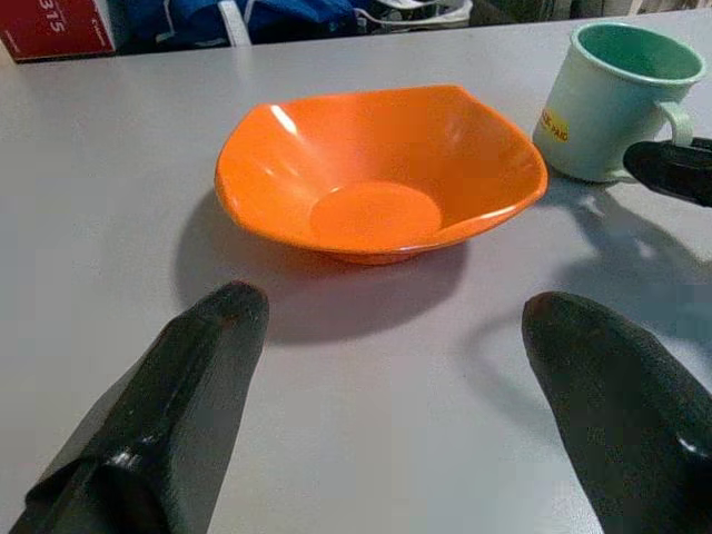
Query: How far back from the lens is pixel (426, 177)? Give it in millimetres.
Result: 329 millimetres.
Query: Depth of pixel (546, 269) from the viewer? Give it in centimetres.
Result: 28.5 centimetres.
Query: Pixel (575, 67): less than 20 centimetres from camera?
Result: No.
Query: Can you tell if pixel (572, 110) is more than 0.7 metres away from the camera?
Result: No.
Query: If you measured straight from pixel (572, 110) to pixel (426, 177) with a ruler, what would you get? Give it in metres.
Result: 0.110 metres.
